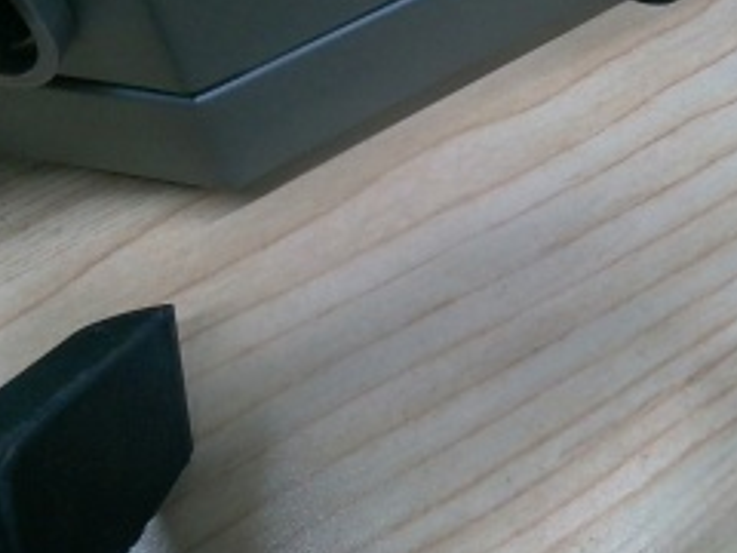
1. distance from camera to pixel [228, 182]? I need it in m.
Its depth is about 0.134 meters.
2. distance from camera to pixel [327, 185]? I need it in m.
Its depth is about 0.150 meters.
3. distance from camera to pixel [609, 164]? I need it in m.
Its depth is about 0.147 meters.
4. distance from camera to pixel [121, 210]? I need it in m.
Its depth is about 0.152 meters.
